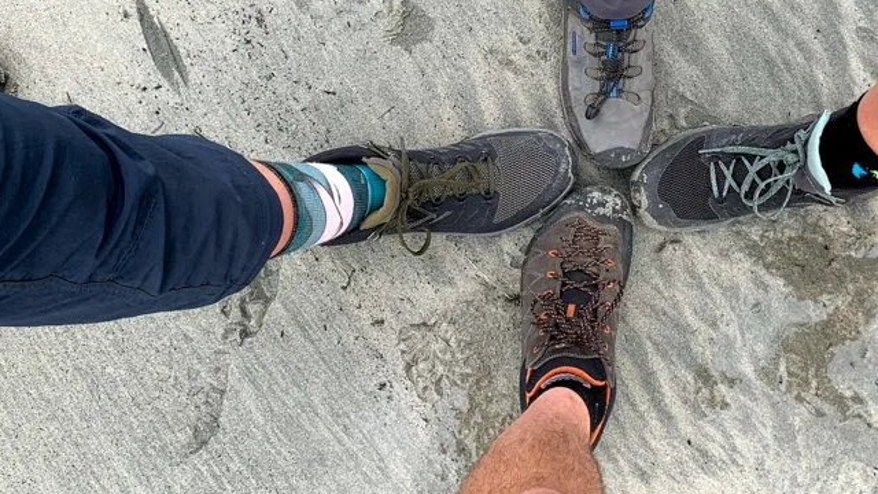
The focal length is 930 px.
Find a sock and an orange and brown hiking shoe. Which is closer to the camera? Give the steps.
Sock: pixel (327, 199), depth ≈ 91.8 cm
Orange and brown hiking shoe: pixel (576, 299), depth ≈ 102.8 cm
Comparison: 91.8 < 102.8
Closer: sock
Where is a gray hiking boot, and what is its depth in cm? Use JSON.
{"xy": [461, 185], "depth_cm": 102.3}
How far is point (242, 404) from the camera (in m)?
1.044
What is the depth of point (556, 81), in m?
1.081
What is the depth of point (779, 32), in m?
1.080
